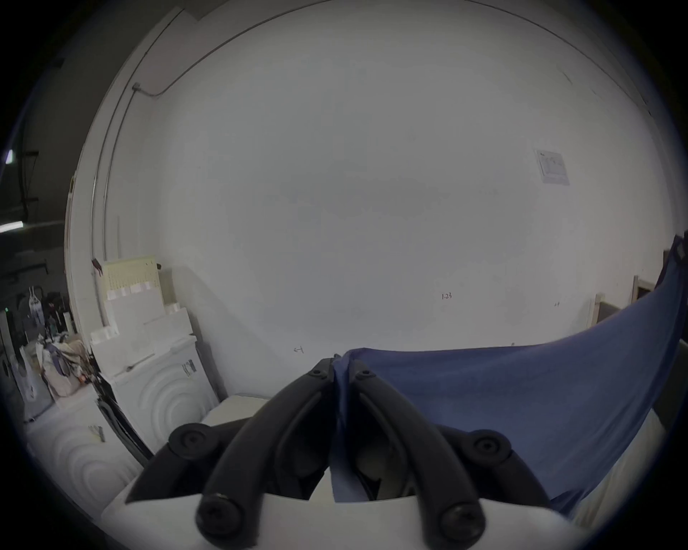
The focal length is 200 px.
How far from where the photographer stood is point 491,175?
592mm

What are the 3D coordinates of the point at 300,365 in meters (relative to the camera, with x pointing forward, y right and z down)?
(0.887, -0.206, 0.426)

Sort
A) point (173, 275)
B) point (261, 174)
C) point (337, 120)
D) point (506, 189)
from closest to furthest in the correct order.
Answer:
point (506, 189) → point (337, 120) → point (261, 174) → point (173, 275)

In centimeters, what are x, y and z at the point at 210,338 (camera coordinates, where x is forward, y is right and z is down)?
(101.0, -79.7, 37.4)

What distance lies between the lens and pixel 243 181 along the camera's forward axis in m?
0.816

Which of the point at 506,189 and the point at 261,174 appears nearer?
the point at 506,189

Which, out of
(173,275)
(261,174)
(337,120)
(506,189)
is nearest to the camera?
(506,189)

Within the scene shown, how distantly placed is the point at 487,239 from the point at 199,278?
140.1 cm

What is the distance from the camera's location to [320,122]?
69.8 cm

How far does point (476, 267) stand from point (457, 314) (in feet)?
0.640

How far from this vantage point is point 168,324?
30.20 inches

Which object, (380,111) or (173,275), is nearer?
(380,111)

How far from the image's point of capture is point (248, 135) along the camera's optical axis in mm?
775

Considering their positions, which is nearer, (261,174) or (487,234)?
(487,234)

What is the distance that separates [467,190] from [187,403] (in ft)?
5.271

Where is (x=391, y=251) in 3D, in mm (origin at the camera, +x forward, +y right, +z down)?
(726, 172, -87)

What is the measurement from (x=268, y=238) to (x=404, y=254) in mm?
560

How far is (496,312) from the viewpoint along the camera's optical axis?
66.8 cm

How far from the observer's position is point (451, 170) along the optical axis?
0.627 metres

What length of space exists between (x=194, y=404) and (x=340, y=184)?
1.300m

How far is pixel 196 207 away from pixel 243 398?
1061mm

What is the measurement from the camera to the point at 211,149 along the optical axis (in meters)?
0.831

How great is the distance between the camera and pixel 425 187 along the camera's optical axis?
0.661 meters
